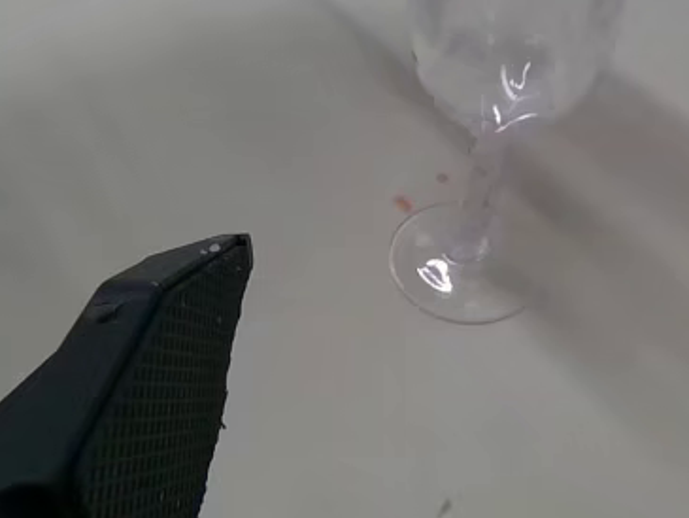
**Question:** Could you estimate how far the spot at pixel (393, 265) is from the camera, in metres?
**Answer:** Roughly 0.321 m.

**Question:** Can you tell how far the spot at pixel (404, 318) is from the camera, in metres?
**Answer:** The spot at pixel (404, 318) sits about 0.304 m away.

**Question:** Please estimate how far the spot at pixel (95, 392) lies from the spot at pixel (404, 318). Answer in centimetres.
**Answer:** I'd say 24.2 cm.

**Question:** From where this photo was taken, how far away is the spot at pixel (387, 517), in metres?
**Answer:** Maybe 0.253 m.

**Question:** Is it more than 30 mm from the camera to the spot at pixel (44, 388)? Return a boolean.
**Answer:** true

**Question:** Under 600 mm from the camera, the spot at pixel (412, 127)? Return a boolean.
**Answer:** true

